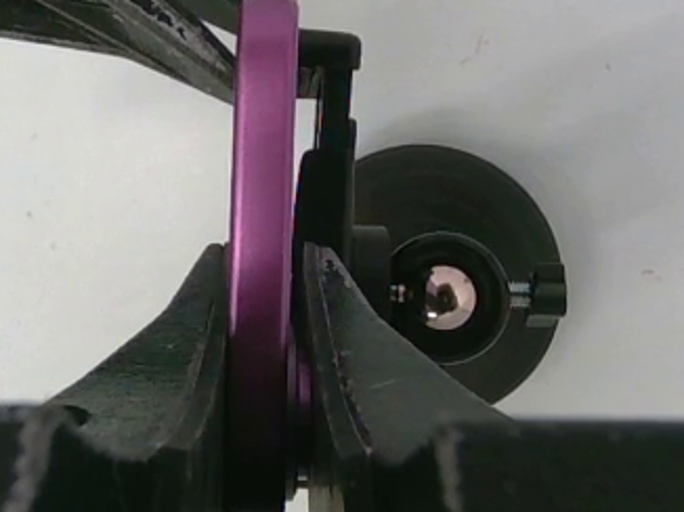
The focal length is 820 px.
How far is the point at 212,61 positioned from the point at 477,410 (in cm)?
10.1

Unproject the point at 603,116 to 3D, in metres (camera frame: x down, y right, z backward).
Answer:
(-0.060, 0.110, -0.352)

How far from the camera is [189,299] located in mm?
113

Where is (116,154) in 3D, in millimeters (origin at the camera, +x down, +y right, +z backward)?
(-45, -101, -357)

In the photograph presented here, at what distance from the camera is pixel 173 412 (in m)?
0.077

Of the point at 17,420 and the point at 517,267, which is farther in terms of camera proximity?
the point at 517,267

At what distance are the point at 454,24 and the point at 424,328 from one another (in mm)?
131

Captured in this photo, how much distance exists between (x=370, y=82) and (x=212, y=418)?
285 mm

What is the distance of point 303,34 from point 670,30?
0.248 meters

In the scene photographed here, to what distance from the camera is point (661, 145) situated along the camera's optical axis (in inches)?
13.85

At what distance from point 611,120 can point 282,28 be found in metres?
0.280

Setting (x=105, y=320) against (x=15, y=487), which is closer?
(x=15, y=487)

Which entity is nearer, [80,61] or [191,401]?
[191,401]

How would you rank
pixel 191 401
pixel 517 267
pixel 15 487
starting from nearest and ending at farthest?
pixel 15 487
pixel 191 401
pixel 517 267

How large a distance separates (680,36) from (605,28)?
0.031 m

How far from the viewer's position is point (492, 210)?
342mm

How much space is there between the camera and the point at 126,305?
36.0 cm

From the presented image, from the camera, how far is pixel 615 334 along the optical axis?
355mm

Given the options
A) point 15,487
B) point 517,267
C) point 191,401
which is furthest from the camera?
point 517,267

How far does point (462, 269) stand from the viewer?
325mm

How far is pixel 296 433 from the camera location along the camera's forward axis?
0.349 ft

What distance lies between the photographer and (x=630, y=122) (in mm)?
352

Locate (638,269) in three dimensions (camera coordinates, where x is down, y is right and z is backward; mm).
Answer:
(5, 123, -354)
